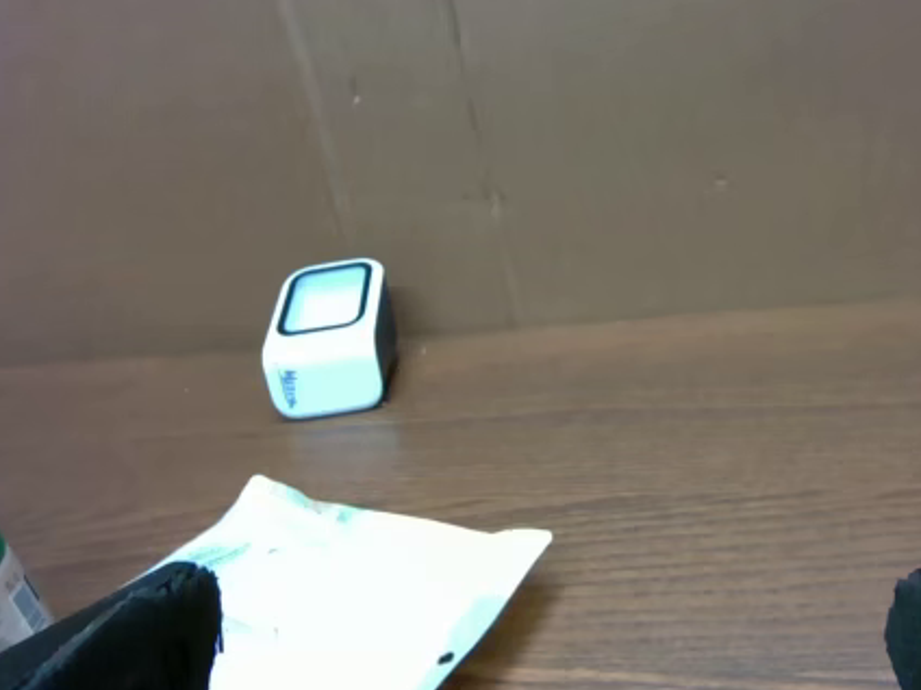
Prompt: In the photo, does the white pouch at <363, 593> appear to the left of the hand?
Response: yes

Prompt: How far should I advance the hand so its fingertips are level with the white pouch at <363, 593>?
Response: 18.0 centimetres.

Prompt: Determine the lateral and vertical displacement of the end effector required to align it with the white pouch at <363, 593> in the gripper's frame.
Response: Left: 9.3 centimetres, down: 17.3 centimetres.

